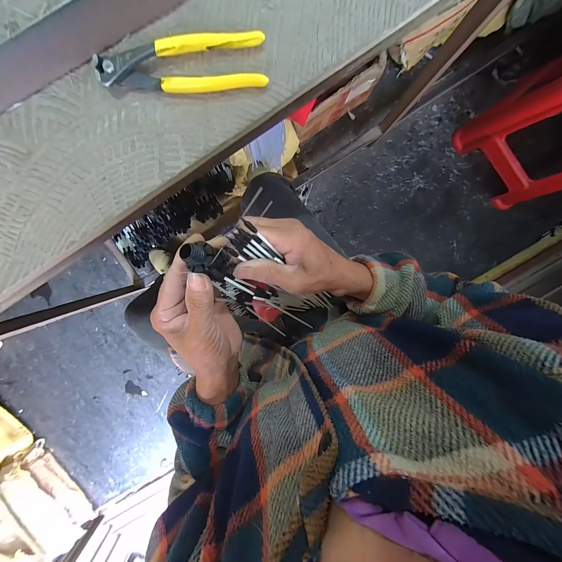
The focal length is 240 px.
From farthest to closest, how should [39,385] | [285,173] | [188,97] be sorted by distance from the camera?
1. [39,385]
2. [285,173]
3. [188,97]

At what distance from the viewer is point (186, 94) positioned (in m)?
0.244

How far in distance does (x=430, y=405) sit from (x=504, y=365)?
54mm

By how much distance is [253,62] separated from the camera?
24.4cm

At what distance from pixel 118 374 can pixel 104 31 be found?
52.19 inches

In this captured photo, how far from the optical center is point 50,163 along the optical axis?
0.253 m

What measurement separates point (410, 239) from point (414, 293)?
98.3 centimetres

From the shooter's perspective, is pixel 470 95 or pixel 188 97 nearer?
pixel 188 97

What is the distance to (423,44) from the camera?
92.5 cm

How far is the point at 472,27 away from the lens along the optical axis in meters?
0.461

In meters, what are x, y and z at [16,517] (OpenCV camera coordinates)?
(-1.154, 1.034, 1.031)

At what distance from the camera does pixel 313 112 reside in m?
0.799

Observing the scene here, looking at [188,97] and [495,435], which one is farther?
[188,97]

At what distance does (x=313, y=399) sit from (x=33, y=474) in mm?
1755

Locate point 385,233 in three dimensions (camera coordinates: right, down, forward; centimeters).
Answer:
(48.2, -22.0, 108.7)

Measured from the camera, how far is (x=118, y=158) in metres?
0.253

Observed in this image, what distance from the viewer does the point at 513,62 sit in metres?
1.067

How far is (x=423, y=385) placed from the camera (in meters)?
0.175

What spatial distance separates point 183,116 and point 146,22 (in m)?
0.094

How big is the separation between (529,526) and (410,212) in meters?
1.186

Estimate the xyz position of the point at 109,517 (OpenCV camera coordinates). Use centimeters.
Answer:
(-91.6, 126.3, 126.0)

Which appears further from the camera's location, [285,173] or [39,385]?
[39,385]

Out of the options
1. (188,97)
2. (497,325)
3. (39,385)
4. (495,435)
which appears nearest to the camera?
(495,435)
